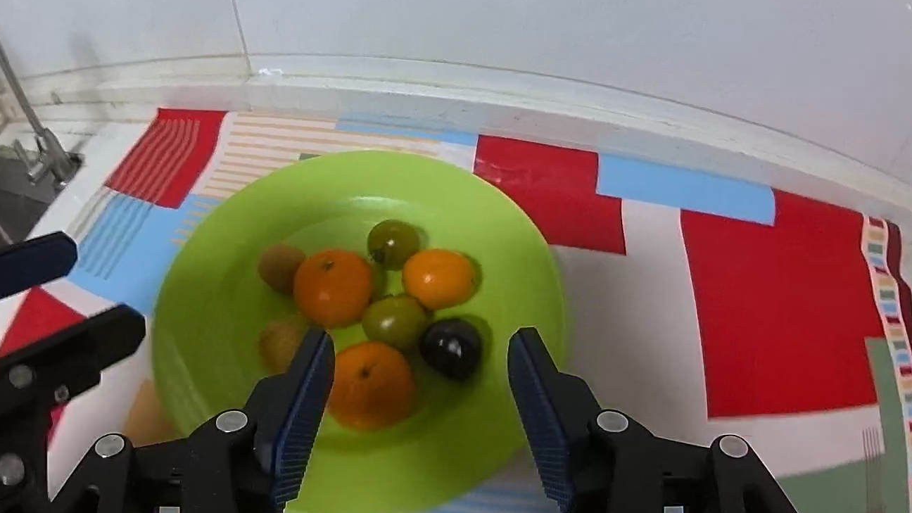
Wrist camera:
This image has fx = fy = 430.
Which is nearest the camera out of the dark plum near x=452, y=348 and the mat near x=781, y=299?
dark plum
Please tell me the depth of the green plate near x=485, y=222 as seen from the camera. [centimeters]
24.5
Do you know how wide the dark plum near x=452, y=348 is (centimeters)?
3.0
